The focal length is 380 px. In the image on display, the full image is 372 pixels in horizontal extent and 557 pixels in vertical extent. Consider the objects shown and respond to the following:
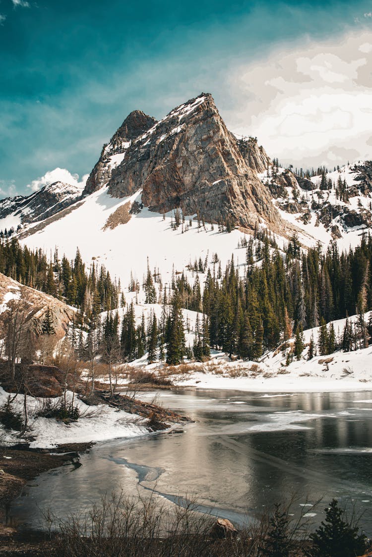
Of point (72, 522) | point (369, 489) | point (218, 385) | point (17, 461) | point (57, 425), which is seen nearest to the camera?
point (72, 522)

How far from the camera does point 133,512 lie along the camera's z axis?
410 inches

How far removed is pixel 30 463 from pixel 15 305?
3043cm

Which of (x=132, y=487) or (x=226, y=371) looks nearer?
(x=132, y=487)

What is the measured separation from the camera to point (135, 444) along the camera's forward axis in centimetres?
2158

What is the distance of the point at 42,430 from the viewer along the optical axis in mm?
22203

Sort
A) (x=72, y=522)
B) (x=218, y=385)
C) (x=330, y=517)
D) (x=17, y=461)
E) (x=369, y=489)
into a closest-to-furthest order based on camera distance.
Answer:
(x=330, y=517), (x=72, y=522), (x=369, y=489), (x=17, y=461), (x=218, y=385)

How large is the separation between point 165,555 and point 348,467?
1230 cm

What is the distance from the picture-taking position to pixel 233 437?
22078 millimetres

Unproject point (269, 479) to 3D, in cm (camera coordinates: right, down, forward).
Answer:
(312, 751, 1412)

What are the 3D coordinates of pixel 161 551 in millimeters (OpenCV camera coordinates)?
(-377, 4197, 5801)

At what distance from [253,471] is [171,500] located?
4869mm

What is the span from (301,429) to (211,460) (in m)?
9.07

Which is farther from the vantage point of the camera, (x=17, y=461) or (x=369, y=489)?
(x=17, y=461)

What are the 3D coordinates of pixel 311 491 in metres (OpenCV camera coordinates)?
(4.17, 7.10, 12.58)

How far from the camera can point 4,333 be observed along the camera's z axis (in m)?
42.0

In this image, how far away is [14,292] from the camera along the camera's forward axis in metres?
72.7

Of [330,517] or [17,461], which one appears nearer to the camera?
[330,517]

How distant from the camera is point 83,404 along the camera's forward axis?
2666 cm

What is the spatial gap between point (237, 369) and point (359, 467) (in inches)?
2334

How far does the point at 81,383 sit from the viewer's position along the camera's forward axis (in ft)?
120

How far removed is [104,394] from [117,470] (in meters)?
15.2

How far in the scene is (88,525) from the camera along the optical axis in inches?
370
